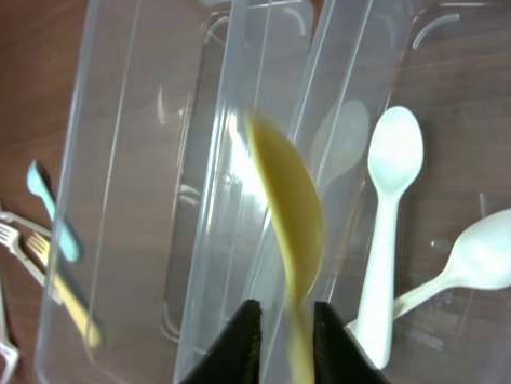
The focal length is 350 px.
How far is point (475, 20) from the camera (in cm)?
21.5
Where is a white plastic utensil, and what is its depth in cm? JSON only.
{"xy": [395, 150], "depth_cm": 22.2}
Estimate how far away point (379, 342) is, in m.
0.22
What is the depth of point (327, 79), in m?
0.26
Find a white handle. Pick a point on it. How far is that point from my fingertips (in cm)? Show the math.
Where the fingertips would meet: at (285, 317), depth ≈ 9.5 cm
White handle: at (374, 319), depth ≈ 22.2 cm
Forward = object depth − fingertip depth = 22.2 − 9.5 = 12.7 cm
Right of the fingertips ≈ 5.6 cm
Down from the fingertips ≈ 4.9 cm
Total distance = √(forward² + right² + down²) = √(12.7² + 5.6² + 4.9²) = 14.7 cm
